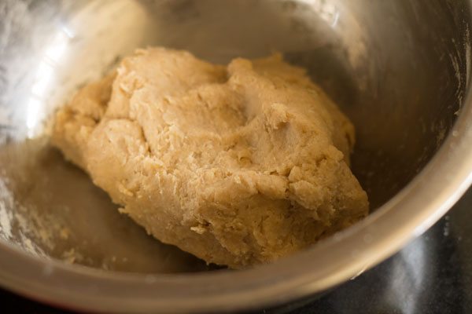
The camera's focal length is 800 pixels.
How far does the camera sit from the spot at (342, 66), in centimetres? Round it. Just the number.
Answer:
46
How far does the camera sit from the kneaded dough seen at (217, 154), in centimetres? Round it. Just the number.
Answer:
40
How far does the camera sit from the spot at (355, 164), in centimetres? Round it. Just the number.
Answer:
43
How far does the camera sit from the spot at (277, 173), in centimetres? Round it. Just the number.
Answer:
38
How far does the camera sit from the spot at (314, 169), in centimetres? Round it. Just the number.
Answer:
38
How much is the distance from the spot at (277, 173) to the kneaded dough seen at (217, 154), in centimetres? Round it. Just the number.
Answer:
4
